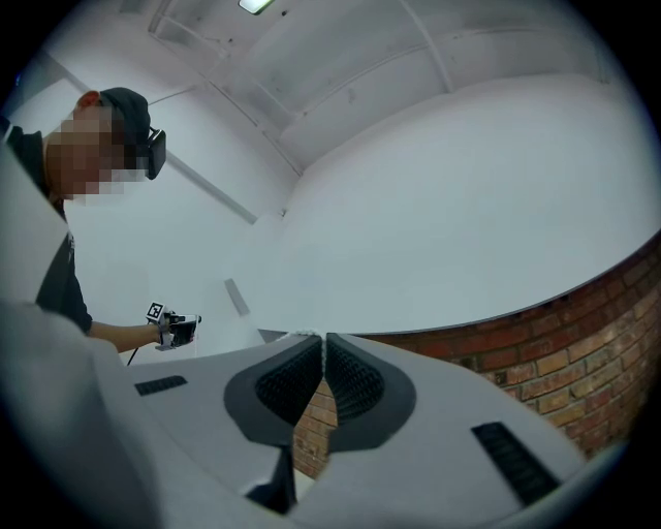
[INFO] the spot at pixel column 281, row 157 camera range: 144.5 cm
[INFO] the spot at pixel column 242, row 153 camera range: 107.2 cm
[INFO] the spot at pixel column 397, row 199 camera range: 59.7 cm
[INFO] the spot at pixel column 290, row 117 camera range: 131.5 cm
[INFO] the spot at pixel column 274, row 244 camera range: 105.1 cm
